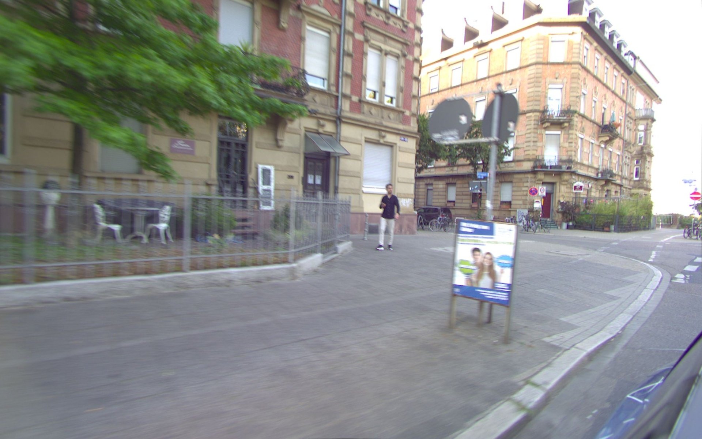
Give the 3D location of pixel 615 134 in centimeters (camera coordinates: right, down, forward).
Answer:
(2423, -702, 3267)

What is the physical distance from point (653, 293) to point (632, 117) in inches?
1647

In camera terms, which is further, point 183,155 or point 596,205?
point 596,205

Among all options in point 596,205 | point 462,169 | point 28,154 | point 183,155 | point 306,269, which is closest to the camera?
point 306,269

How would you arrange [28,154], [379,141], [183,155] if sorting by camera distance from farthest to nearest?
[379,141] > [183,155] > [28,154]

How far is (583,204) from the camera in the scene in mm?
29134

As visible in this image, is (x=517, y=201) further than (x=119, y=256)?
Yes

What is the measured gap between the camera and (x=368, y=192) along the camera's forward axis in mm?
14507

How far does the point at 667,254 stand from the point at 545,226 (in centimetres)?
1498

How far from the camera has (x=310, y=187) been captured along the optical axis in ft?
43.3

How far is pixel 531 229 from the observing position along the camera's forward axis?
24.7 metres

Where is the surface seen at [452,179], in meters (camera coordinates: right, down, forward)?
(10.19, -3.29, 34.80)

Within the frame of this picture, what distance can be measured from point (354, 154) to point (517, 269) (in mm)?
7638

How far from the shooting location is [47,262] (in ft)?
16.2

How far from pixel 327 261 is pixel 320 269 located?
34.6 inches

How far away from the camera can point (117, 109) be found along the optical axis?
566 centimetres

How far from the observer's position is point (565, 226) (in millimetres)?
27682

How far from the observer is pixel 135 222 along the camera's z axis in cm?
835

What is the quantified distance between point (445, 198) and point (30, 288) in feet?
112

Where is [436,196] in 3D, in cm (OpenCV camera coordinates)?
(899, -185, 3643)

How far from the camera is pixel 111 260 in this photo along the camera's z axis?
530cm

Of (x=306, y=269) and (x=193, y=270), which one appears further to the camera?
(x=306, y=269)

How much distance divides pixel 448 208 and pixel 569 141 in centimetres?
1037
